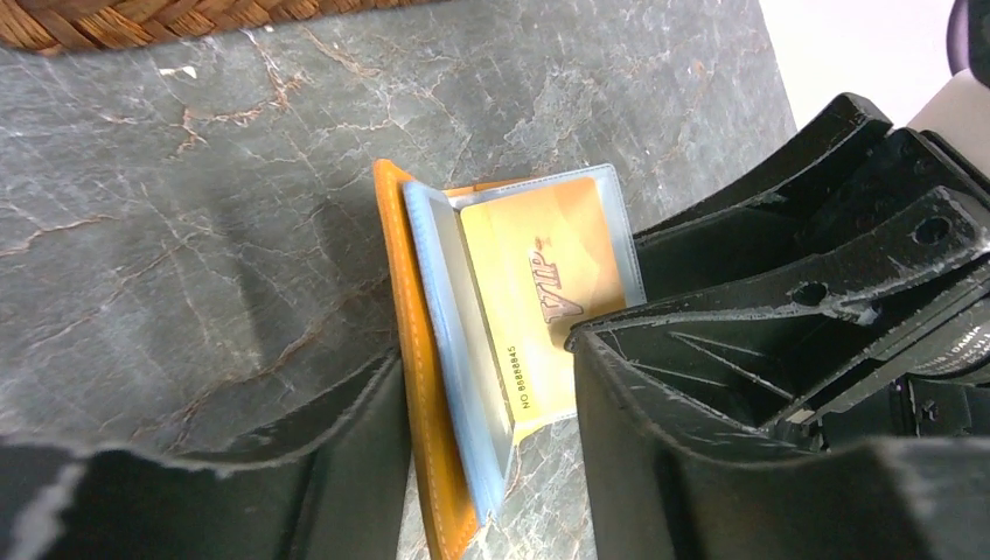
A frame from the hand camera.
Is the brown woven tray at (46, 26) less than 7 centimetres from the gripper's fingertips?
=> No.
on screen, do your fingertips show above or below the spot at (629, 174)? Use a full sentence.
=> In the camera image, the fingertips are below the spot at (629, 174).
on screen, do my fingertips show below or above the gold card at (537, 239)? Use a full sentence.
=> The fingertips appear below the gold card at (537, 239) in the 2D image.
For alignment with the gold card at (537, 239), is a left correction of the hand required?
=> No.
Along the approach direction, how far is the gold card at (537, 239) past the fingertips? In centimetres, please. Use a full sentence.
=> Measured along the approach axis, the fingertips are short of the gold card at (537, 239) by 4.8 centimetres.
